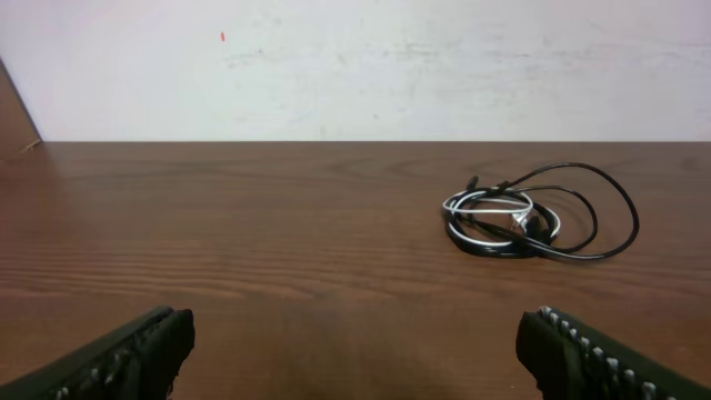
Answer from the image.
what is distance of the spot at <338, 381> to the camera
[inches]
9.9 inches

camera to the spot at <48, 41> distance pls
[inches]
20.6 inches

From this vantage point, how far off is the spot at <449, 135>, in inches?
23.2 inches

